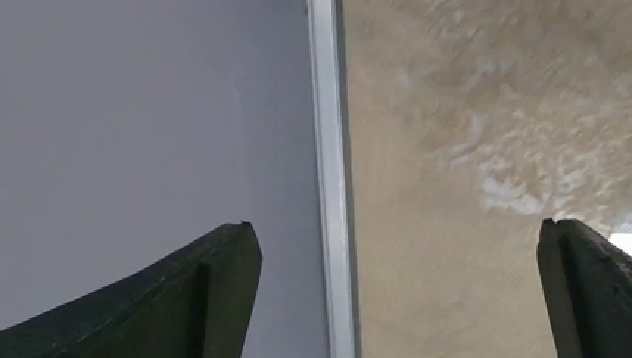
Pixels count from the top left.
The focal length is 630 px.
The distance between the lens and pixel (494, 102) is 0.201 metres.
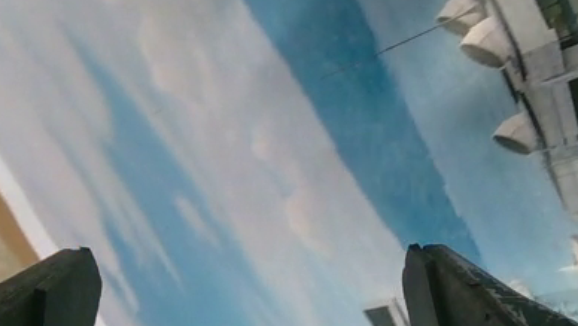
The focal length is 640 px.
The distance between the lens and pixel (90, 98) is 0.233 metres.
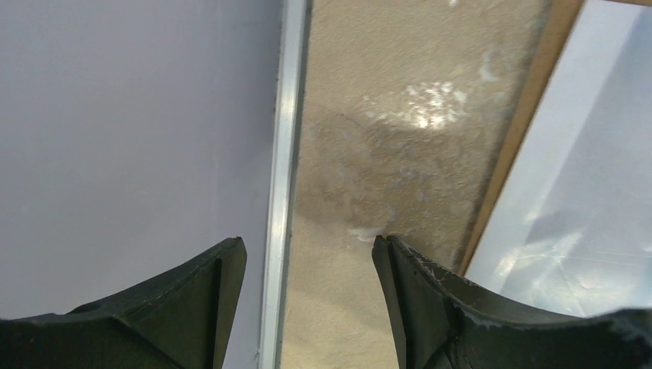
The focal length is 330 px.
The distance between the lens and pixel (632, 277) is 0.114 metres.
